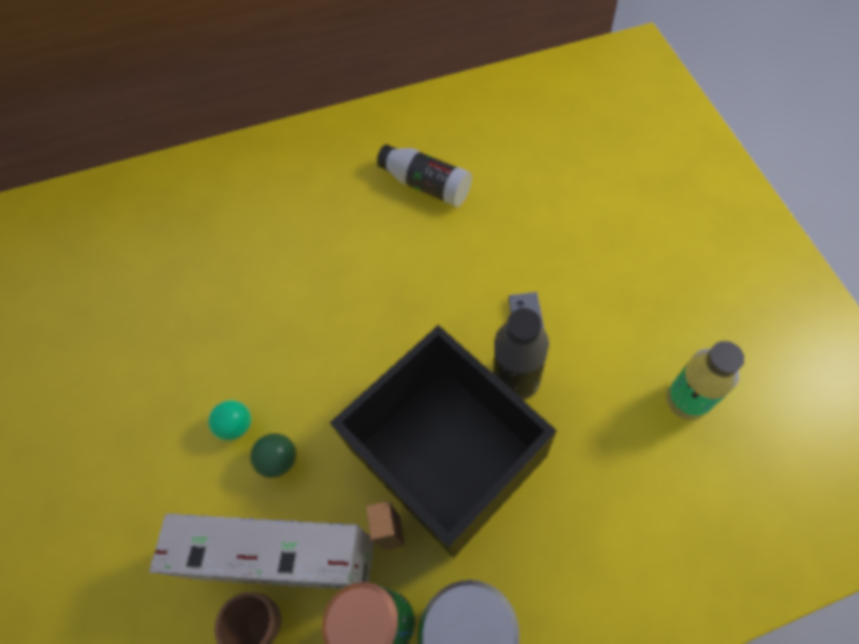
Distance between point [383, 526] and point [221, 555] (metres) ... 0.13
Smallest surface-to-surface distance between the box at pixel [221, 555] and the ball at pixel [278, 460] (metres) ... 0.05
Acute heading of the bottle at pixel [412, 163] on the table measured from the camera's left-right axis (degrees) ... 30
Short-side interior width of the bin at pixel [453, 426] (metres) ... 0.12
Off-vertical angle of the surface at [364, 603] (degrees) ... 90
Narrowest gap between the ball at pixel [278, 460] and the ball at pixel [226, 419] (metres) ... 0.02
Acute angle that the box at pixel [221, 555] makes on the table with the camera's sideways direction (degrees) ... 6
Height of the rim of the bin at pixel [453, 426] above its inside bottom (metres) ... 0.09
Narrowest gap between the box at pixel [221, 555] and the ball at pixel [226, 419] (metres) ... 0.08
